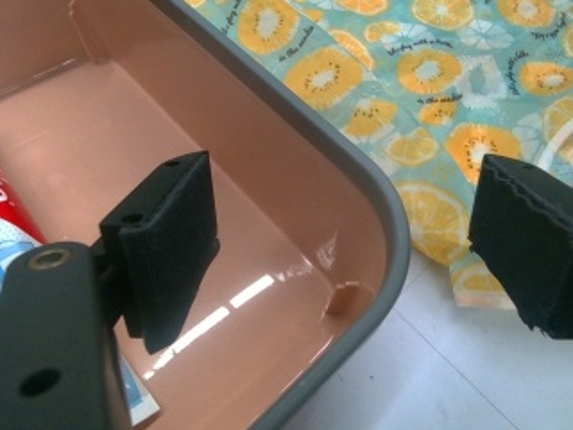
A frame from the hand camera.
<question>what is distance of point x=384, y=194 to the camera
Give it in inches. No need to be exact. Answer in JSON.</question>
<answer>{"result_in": 5}</answer>
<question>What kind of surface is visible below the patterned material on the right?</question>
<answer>A plain white surface</answer>
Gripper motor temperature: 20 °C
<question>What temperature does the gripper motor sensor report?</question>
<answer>The gripper motor sensor reports 20 °C.</answer>
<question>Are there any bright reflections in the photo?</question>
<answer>Yes, glare on the bin's glossy floor</answer>
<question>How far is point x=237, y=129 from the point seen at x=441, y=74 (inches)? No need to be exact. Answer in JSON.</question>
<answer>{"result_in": 6}</answer>
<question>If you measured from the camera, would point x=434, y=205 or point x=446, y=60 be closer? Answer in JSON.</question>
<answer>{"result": "point x=434, y=205"}</answer>
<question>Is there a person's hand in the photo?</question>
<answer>No</answer>
